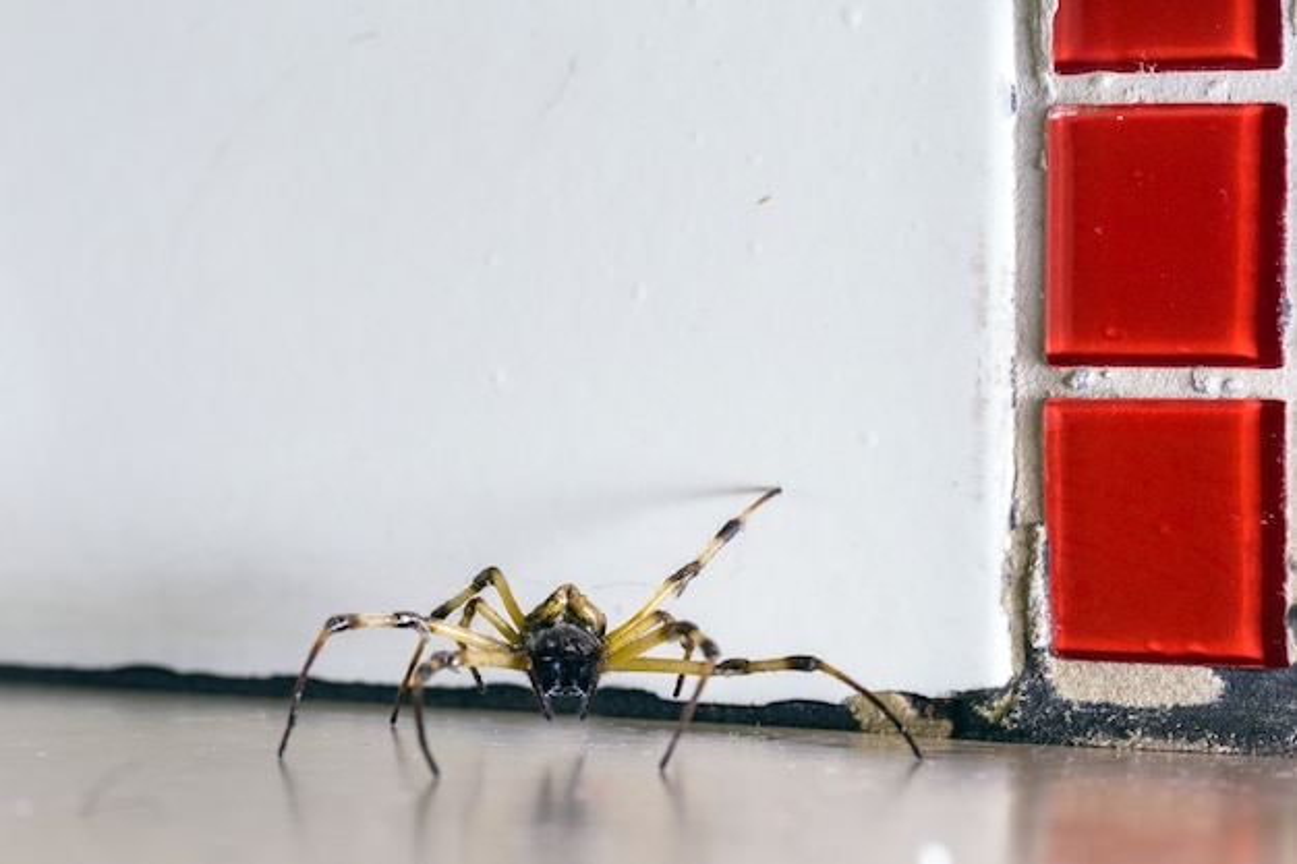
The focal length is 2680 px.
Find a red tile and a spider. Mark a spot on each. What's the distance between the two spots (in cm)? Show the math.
Red tile: at (1167, 529), depth ≈ 22.4 cm
Spider: at (572, 649), depth ≈ 21.8 cm
Gap in the image plane ≈ 5.0 cm
Depth gap = 22.4 - 21.8 = 0.6 cm
Straight-line distance = sqrt(gap in the image plane^2 + depth gap^2) = sqrt(5.0^2 + 0.6^2) = 5.0 cm
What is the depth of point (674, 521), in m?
0.234
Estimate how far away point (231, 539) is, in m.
0.247
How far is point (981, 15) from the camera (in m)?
0.227
